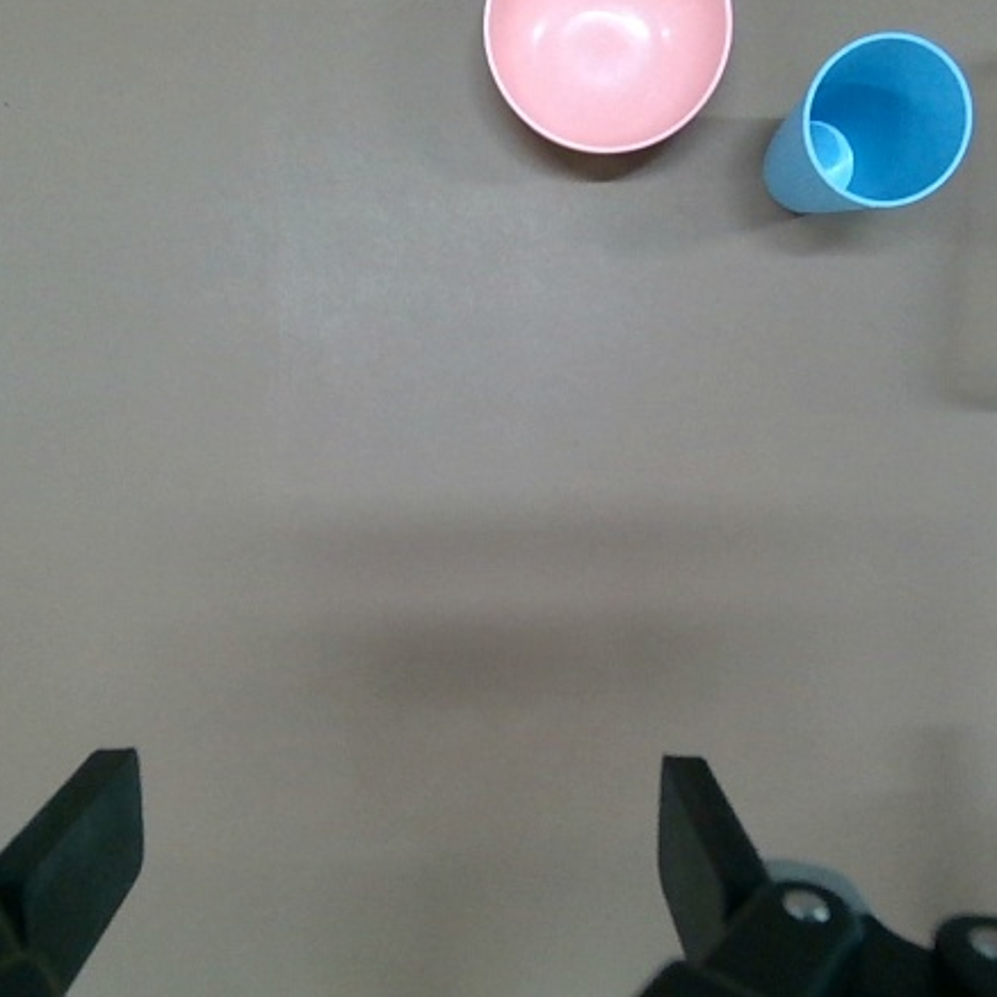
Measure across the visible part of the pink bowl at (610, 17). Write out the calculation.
True size ≈ 13.6 cm
Opposite edges: (484, 27), (731, 27)
Size in the image = 731 - 484 = 247 px
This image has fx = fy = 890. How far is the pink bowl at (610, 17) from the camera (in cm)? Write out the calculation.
Distance = focal length · true size / size in the image = 890 · 13.6 / 247 = 49.0 cm
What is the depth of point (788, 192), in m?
0.51
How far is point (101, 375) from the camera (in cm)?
55.6
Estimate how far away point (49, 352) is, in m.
0.56
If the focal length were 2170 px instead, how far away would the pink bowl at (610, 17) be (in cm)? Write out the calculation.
Distance = focal length · true size / size in the image = 2170 · 13.6 / 247 = 119.5 cm
